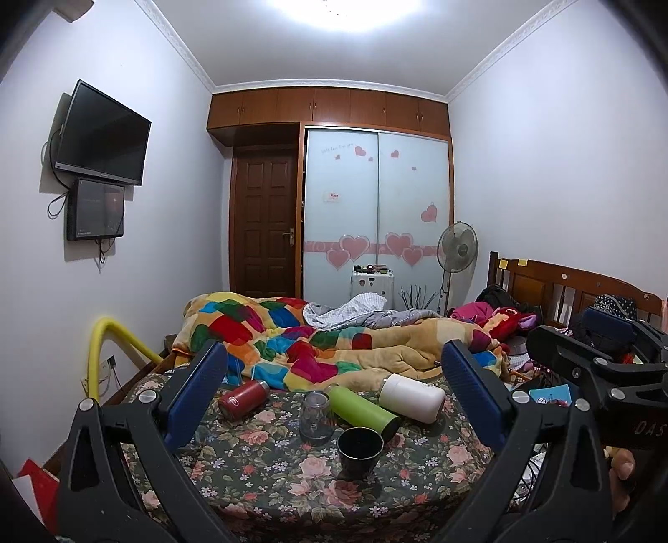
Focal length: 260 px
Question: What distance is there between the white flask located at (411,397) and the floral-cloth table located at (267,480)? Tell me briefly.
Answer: That's roughly 0.32 m.

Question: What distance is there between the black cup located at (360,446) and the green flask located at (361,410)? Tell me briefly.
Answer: That's roughly 0.10 m.

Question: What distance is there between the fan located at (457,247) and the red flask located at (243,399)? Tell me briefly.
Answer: That's roughly 1.89 m.

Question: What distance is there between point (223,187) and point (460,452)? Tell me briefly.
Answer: That's roughly 3.21 m.

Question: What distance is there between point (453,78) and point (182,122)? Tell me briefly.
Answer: That's roughly 2.48 m.

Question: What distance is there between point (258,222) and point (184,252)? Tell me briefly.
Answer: That's roughly 1.08 m.

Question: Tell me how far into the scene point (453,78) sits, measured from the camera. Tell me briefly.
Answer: Looks like 1.74 m.

